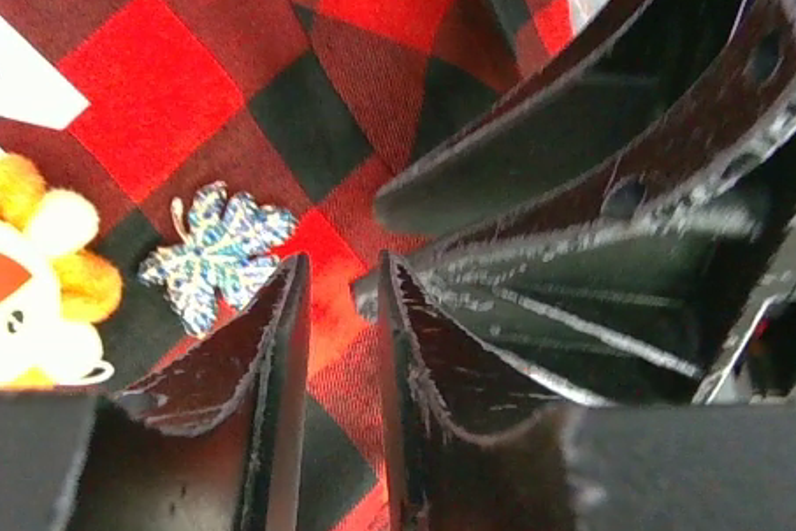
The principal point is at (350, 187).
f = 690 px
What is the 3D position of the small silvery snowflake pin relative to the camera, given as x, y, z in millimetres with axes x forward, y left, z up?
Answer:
[181, 34, -18]
